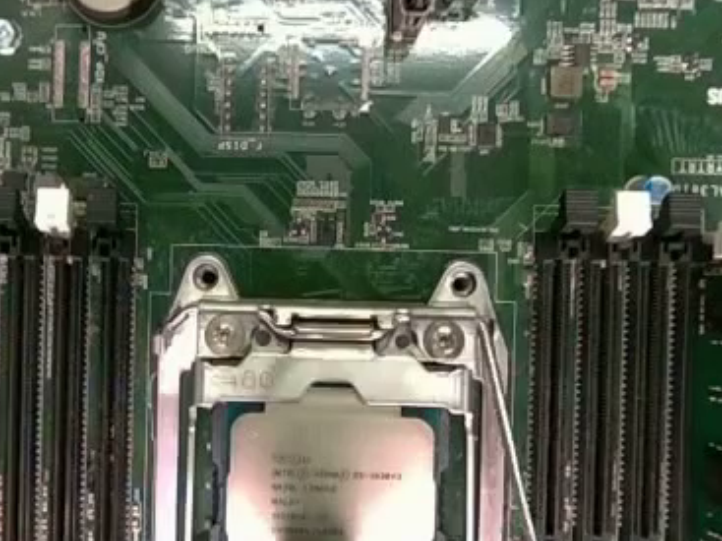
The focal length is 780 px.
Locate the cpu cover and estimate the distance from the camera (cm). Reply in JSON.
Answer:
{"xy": [327, 380], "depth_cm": 16.3}

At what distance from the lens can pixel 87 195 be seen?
164 mm

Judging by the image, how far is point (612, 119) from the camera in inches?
6.99

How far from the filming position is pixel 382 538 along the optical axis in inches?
6.37

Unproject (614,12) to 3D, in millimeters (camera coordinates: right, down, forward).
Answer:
(55, -56, 178)

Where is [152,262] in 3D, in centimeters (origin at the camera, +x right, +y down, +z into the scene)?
(-4.6, -0.2, 16.7)

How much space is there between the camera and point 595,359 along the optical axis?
17.2 cm

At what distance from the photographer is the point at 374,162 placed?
0.172m

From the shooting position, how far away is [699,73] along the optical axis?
0.589 feet

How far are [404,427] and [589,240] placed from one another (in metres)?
0.054

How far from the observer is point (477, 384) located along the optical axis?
0.169 meters

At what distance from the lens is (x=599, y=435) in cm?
17.2

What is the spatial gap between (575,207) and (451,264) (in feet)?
0.094

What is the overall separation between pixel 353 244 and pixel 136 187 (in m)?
0.049

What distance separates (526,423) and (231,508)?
66 mm

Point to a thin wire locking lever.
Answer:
(514, 471)
